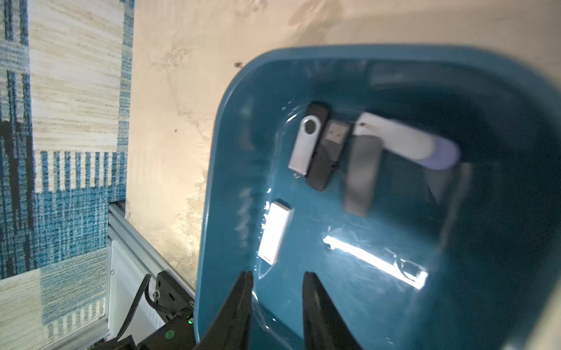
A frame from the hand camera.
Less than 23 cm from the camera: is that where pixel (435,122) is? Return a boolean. true
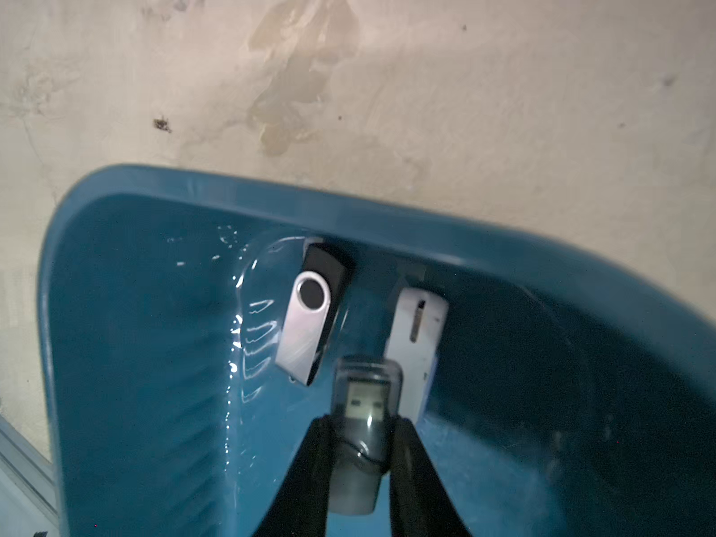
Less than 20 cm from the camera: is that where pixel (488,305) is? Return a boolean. true
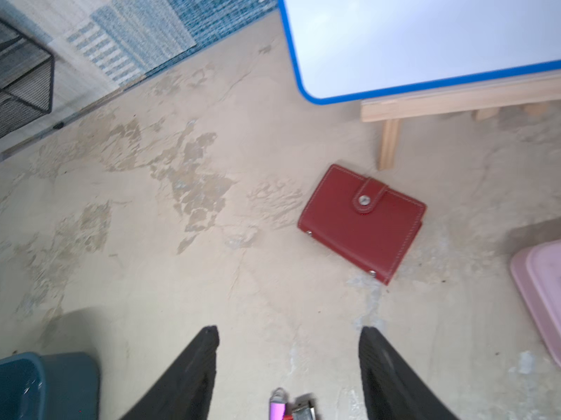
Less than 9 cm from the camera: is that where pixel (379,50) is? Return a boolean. false
